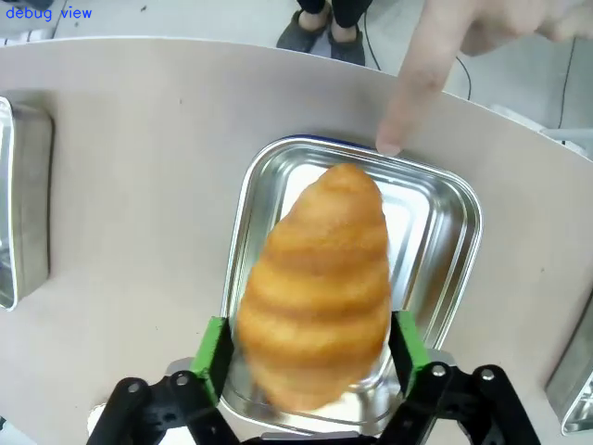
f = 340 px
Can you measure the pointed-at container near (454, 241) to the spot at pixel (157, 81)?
23.3 cm
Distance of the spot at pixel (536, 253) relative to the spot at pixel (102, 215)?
33.4 cm
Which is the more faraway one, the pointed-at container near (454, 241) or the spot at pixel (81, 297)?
the spot at pixel (81, 297)
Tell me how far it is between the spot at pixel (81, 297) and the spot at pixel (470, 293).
34.2 cm
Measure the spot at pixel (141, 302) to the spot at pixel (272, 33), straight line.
91.7 cm
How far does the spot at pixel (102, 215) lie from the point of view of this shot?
26.0 cm
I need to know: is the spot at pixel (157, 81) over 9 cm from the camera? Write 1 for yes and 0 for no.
1
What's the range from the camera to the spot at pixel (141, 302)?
27.0 cm
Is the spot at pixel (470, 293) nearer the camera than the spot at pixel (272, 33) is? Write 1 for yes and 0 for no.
1
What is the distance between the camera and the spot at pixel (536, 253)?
18.1 cm
